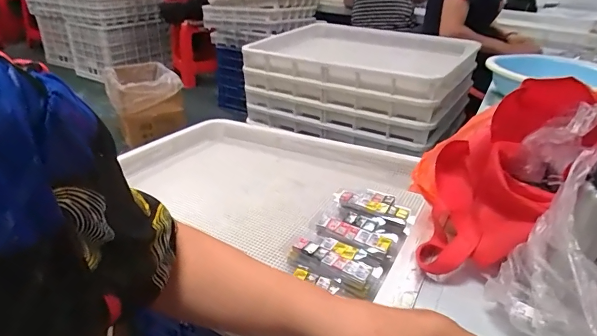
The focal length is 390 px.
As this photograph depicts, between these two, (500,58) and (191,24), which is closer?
(500,58)

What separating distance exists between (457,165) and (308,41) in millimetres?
1008

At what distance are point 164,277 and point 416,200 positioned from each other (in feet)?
1.820

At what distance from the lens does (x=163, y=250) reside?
300mm

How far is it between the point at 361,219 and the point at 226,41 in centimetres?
176.7

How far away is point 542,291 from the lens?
1.109ft

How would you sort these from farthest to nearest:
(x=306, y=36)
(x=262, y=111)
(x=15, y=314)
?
(x=306, y=36) → (x=262, y=111) → (x=15, y=314)

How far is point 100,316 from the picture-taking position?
0.222 metres

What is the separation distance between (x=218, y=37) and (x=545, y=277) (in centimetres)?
206.7

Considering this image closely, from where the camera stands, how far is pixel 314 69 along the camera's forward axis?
1.065 meters

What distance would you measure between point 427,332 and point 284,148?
2.405 feet

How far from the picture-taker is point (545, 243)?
0.360m

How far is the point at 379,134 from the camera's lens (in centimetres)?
104.9

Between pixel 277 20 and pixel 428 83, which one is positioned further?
pixel 277 20

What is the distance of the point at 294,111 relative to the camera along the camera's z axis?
1165 millimetres

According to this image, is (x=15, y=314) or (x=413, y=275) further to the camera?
(x=413, y=275)

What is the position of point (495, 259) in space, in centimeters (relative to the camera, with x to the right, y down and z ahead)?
(22.5, 10.5, 44.9)

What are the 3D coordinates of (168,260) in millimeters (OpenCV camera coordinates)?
(-101, 72, 307)

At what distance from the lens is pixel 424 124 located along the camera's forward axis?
0.955m

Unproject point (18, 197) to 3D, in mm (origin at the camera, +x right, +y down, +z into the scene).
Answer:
(-122, 13, 171)

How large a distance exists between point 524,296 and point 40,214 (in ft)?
1.319

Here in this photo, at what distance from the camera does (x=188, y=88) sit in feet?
9.124

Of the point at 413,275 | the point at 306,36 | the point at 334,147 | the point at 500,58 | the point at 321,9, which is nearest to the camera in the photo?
the point at 413,275
